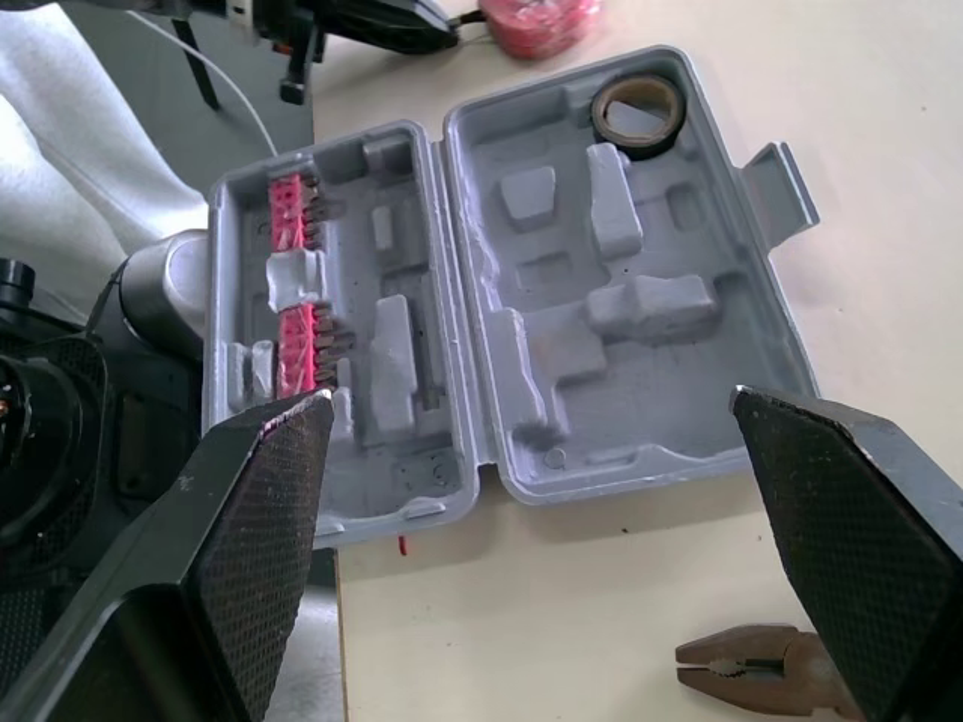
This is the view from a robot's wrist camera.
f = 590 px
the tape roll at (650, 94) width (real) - 4 centimetres
